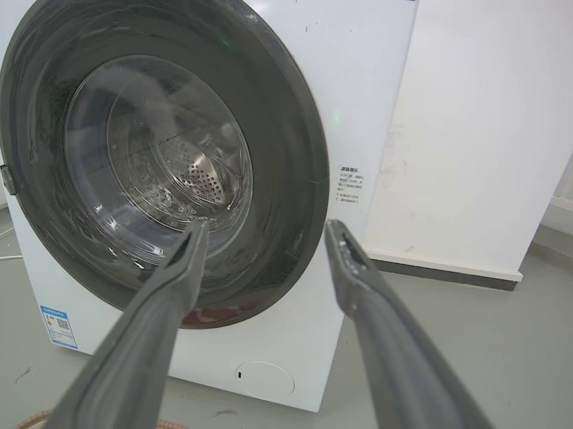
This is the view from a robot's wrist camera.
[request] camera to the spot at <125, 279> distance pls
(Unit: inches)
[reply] 18.5
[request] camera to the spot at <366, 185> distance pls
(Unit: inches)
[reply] 14.8
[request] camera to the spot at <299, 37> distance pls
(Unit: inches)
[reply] 12.7
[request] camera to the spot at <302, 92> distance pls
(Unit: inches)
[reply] 12.2
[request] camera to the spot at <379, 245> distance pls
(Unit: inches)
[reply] 38.7
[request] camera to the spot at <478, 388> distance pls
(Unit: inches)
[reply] 25.7
